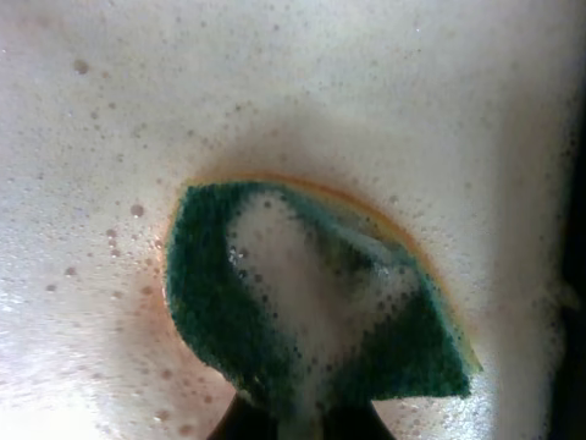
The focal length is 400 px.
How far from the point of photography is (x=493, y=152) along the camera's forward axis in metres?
0.09

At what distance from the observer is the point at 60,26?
3.14 inches

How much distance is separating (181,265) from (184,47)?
4.4 cm

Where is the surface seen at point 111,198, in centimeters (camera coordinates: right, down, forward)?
(-3.8, -0.5, 8.5)

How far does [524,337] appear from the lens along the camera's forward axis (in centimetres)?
9.9

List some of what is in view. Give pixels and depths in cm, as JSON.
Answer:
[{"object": "foamy green sponge", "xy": [219, 293], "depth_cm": 8.2}]

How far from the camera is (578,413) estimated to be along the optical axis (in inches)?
4.10

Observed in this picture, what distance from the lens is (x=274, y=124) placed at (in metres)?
0.08

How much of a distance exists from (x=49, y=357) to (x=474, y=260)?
100mm

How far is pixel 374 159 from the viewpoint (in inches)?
3.42

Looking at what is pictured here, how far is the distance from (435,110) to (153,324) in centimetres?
7.7

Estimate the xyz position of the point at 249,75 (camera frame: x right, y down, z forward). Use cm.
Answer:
(-0.9, -3.0, 8.1)

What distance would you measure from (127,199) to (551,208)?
97 mm

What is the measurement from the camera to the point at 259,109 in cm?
8.2

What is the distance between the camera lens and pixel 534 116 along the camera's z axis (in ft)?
0.29
